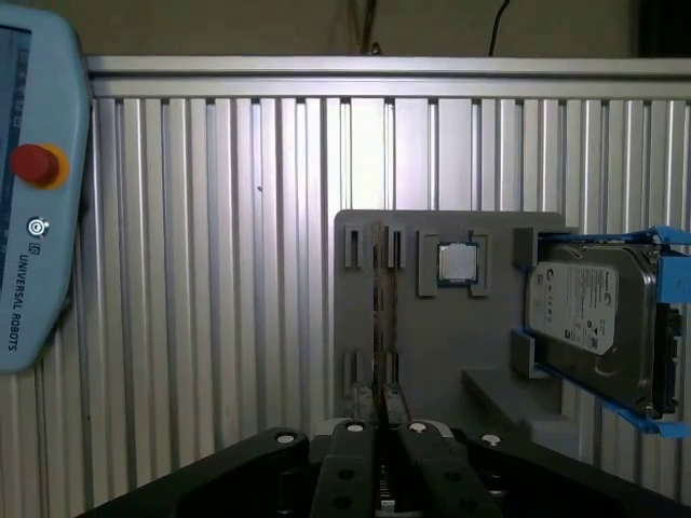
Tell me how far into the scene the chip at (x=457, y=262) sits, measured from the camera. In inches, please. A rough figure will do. About 14 inches.
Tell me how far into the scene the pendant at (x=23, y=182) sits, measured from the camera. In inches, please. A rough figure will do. About 13 inches.
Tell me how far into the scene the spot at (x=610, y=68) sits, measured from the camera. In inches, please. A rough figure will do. About 15 inches.
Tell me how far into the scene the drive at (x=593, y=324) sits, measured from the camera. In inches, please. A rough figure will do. About 11 inches.
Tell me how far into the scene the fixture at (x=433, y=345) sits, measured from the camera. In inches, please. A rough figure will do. About 15 inches.
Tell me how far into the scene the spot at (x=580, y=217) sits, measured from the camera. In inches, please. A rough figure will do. About 15 inches.
